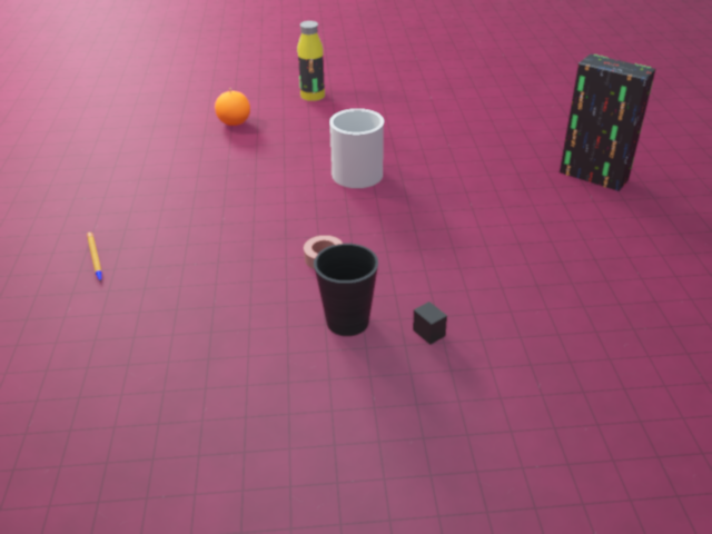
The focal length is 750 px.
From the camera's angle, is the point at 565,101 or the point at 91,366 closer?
the point at 91,366

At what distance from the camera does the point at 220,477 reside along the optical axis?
715 millimetres

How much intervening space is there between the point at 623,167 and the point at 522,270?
10.13 inches

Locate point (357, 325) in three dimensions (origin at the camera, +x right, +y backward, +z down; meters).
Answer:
(0.002, -0.856, 0.067)

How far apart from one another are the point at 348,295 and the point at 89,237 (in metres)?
0.413

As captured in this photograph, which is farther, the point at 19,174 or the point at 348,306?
the point at 19,174

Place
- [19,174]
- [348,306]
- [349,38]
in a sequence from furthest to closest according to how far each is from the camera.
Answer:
1. [349,38]
2. [19,174]
3. [348,306]

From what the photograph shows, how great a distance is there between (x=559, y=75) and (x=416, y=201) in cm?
53.0

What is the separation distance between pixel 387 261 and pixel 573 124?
0.360 meters

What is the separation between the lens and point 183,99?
4.495 feet

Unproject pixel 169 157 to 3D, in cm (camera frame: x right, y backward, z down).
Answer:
(-30.0, -120.2, -17.7)

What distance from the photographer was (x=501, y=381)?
0.808 metres

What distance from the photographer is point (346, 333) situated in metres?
0.862

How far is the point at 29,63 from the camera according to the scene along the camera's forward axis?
4.957 ft

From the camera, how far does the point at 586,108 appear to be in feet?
3.492

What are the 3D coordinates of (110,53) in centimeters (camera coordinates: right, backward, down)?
(-50.8, -154.6, -44.1)

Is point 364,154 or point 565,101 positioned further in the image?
point 565,101

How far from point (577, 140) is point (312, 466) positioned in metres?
0.649

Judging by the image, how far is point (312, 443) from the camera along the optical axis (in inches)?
29.35

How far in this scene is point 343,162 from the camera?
1.101 metres

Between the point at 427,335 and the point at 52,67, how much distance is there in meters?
1.059

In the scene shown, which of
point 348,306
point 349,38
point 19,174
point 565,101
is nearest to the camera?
point 348,306

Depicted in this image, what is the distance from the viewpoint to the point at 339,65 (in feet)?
4.866
